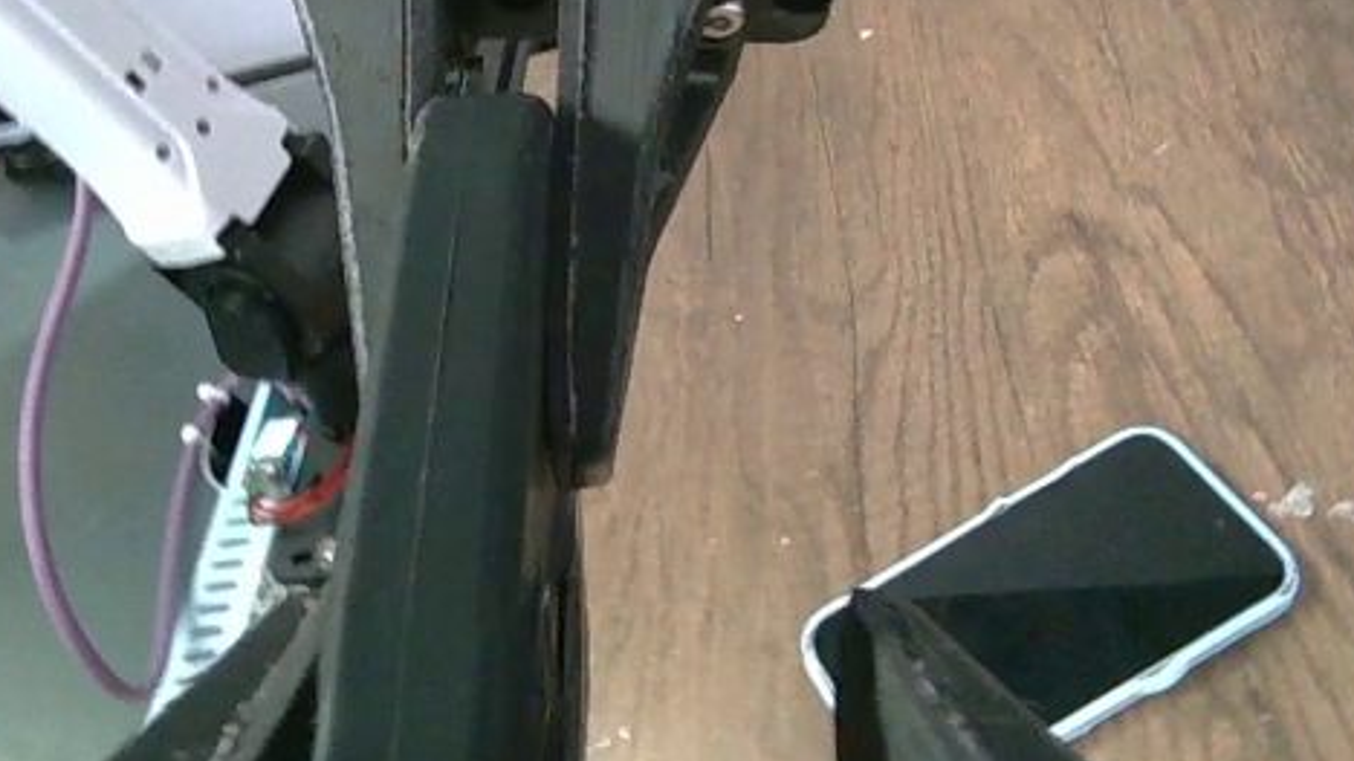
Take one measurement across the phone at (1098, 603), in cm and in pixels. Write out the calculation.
Physical size ~ 7.7 cm
Endpoints: (1028, 489), (1153, 694)
Apparent size = sqrt((1153 - 1028)**2 + (694 - 489)**2) = 240 px
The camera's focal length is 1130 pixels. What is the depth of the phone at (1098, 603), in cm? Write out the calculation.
Distance = focal length * physical size / apparent size = 1130 * 7.7 / 240 = 36.3 cm
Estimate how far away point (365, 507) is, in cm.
7.3
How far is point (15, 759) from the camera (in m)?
0.501
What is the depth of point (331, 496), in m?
0.518
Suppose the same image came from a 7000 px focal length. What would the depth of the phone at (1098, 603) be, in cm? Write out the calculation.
Distance = focal length * physical size / apparent size = 7000 * 7.7 / 240 = 224.6 cm
